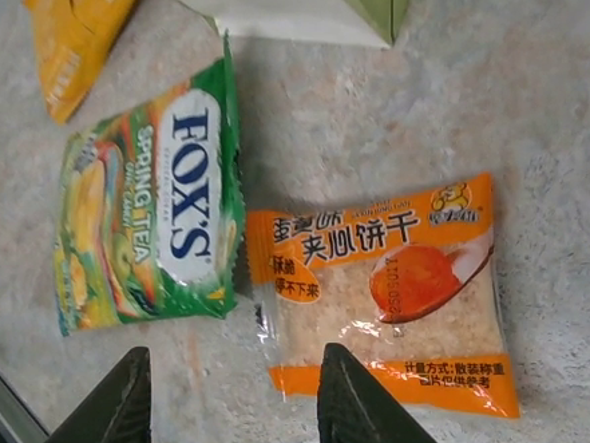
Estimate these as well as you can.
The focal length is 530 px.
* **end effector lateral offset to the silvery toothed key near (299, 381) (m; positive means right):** Not in view.
* **pixel of the orange biscuit packet:** (388, 289)
* **green packet position in the image:** (151, 212)
